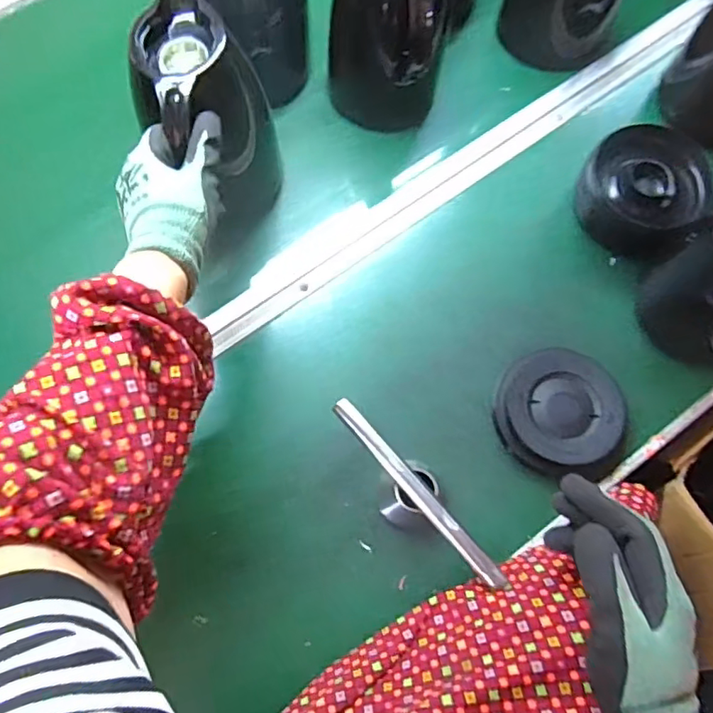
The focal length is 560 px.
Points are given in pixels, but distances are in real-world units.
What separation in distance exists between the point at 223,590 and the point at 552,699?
0.935 feet

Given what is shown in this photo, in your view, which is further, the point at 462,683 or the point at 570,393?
the point at 570,393

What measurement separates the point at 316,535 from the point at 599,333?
350mm

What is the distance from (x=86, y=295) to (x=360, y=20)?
0.416 m

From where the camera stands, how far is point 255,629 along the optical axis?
1.641ft

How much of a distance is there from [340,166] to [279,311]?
0.211 m

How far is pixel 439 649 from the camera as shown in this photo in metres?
0.432

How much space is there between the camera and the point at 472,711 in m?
0.381

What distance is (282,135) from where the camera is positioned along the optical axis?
67.0 centimetres

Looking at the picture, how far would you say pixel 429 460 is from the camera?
0.551 metres

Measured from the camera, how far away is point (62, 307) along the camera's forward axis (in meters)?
0.335

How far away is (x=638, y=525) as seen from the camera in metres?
0.365

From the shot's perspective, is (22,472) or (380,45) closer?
(22,472)

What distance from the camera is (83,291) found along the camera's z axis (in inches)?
13.28

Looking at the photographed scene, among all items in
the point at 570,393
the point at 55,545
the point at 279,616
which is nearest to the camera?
the point at 55,545

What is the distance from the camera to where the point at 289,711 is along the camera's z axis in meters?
0.428

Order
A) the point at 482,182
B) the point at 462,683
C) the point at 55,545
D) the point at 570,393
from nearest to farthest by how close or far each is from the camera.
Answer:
1. the point at 55,545
2. the point at 462,683
3. the point at 570,393
4. the point at 482,182

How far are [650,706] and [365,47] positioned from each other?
1.978ft

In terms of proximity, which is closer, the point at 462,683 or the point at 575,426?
the point at 462,683

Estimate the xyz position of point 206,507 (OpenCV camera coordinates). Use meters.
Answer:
(-0.146, 0.147, 0.528)

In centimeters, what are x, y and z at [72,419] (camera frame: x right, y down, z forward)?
(-16.1, 3.6, 30.4)

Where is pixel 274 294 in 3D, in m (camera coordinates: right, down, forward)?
(-0.091, -0.065, 0.599)

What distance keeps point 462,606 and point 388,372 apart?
235 mm
